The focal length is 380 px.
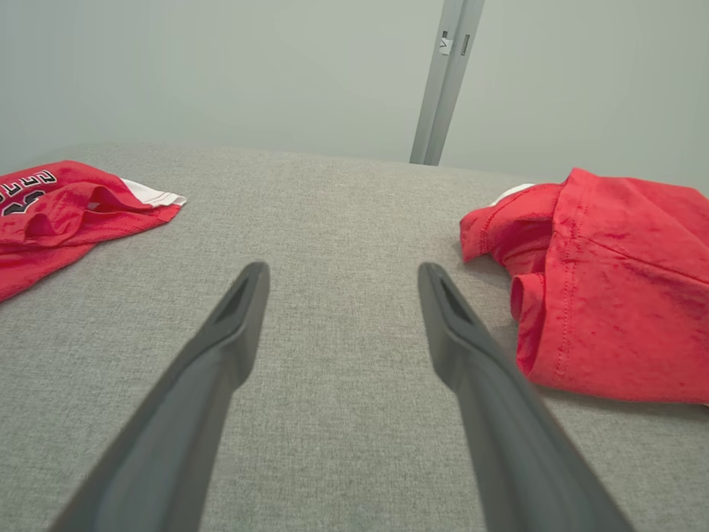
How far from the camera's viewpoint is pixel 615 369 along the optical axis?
201mm

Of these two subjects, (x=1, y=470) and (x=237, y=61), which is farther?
(x=237, y=61)

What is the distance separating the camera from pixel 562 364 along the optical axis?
19.9cm

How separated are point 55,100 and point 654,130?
113.8 centimetres

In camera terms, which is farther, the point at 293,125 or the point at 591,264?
the point at 293,125

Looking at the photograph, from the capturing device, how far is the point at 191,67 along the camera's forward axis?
60.1 centimetres

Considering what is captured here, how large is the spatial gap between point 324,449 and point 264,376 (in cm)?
4.8

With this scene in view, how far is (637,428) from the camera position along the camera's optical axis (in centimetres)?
20.3

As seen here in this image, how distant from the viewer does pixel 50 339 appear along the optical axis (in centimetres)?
18.9

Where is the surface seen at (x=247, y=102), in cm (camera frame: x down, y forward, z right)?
(-29.6, 65.2, -19.2)

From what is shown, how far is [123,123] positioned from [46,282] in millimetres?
555

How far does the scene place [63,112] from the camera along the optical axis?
614mm

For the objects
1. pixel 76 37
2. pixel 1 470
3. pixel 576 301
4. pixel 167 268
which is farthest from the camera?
pixel 76 37

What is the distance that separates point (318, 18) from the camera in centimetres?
58.2

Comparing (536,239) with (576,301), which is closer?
(576,301)

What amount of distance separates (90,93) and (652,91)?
102.9 centimetres

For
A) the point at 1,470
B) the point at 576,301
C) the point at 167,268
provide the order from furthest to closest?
the point at 167,268 → the point at 576,301 → the point at 1,470

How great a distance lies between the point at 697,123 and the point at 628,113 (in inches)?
6.01

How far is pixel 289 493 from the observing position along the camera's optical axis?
0.16 metres

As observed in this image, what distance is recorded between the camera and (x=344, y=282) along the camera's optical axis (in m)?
0.25

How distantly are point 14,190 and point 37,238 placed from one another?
5.6 cm

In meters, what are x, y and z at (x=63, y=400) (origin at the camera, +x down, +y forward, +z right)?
(0.064, 0.167, -0.138)

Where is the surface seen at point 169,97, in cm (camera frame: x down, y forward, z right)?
(-29.8, 62.6, -32.7)
